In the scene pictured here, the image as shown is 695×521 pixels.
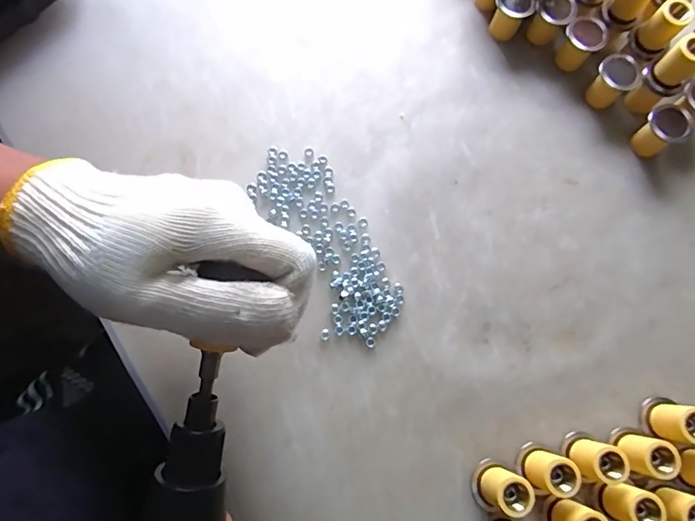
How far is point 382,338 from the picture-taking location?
0.32 metres

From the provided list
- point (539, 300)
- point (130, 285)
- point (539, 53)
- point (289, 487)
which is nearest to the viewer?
point (130, 285)

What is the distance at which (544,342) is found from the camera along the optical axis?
0.33 metres

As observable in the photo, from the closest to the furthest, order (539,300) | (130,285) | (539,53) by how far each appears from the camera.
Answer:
(130,285) → (539,300) → (539,53)

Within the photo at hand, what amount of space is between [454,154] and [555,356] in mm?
164

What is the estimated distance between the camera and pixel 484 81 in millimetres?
378

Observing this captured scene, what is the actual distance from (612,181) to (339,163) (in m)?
0.21

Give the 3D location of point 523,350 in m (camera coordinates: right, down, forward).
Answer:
(0.121, 0.062, 0.326)

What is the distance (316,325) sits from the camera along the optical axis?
315 millimetres

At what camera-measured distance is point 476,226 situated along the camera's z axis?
0.35 metres

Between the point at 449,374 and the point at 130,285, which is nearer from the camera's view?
the point at 130,285

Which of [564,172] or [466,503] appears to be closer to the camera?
[466,503]

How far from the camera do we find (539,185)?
356mm

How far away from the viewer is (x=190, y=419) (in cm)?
21.2

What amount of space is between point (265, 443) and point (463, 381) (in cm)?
13.6

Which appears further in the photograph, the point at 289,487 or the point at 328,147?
the point at 328,147

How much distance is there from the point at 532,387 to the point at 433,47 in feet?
0.90

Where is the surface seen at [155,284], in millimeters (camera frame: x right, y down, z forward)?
(-76, 9, 186)

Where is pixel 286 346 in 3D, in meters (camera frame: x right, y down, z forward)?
(-0.041, 0.058, 0.314)

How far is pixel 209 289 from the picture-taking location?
0.608 ft

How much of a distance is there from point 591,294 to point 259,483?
0.26 meters

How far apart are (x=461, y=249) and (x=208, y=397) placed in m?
0.21

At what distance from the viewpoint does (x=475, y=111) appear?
1.215ft
